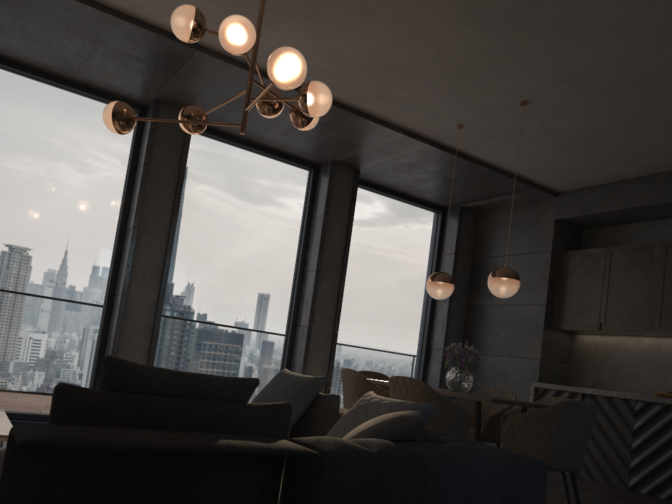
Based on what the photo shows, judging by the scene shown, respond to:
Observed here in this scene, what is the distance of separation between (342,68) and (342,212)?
218 cm

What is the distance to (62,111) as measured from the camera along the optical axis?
17.9ft

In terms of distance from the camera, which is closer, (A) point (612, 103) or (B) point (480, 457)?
(B) point (480, 457)

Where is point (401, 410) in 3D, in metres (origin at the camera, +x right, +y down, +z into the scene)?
(0.31, 0.75, 2.80)

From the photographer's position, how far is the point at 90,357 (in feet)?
17.6

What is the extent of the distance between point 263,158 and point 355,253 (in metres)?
1.51

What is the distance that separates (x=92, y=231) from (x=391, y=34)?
10.3 ft

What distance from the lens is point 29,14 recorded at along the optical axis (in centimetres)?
445

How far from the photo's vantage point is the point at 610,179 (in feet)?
20.2

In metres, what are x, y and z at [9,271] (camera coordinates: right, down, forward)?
(-2.75, 0.17, 5.10)

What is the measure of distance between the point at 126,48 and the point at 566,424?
13.6 feet

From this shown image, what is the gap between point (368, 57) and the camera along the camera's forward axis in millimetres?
4479

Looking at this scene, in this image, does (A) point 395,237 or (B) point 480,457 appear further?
(A) point 395,237

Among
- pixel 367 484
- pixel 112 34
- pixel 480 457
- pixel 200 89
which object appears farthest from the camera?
pixel 200 89

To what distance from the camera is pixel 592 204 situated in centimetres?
636

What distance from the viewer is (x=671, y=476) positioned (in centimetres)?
494

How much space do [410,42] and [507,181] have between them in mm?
2723

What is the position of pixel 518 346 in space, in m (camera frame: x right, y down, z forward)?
(2.05, 1.06, 6.72)

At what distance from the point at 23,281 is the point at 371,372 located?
3.17 m

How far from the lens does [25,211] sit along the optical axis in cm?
521

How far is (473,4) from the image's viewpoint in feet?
12.2

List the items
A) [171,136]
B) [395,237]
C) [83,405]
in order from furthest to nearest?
[395,237] > [171,136] > [83,405]
